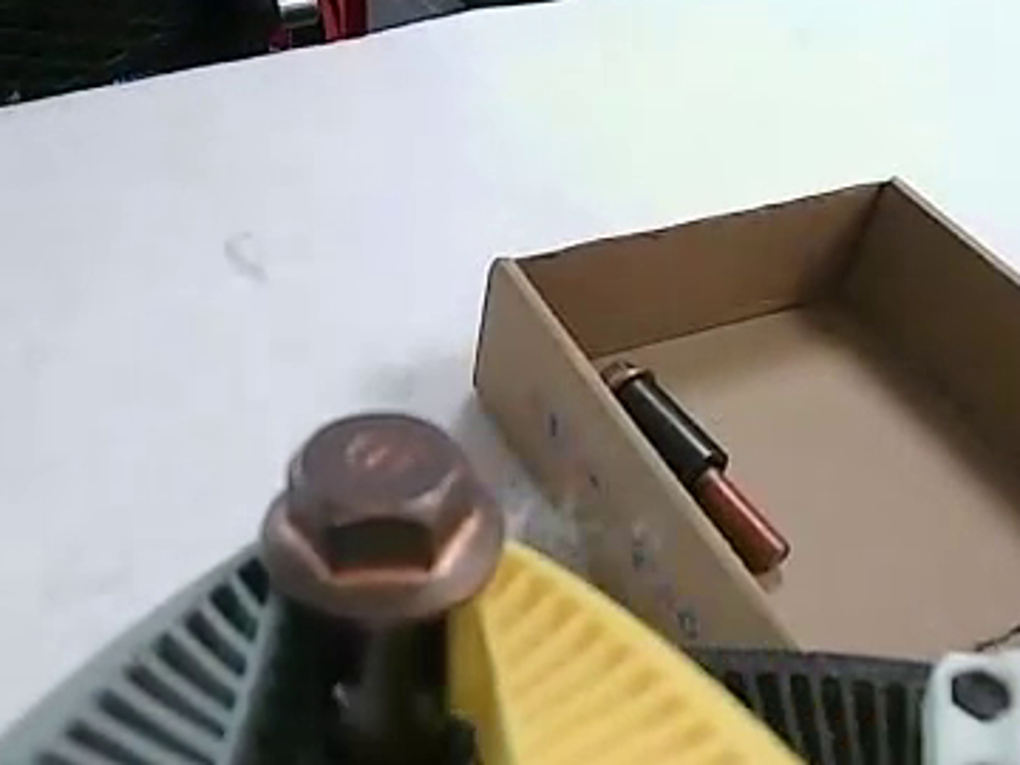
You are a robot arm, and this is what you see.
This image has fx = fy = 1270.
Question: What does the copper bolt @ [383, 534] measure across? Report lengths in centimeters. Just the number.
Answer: 1.9

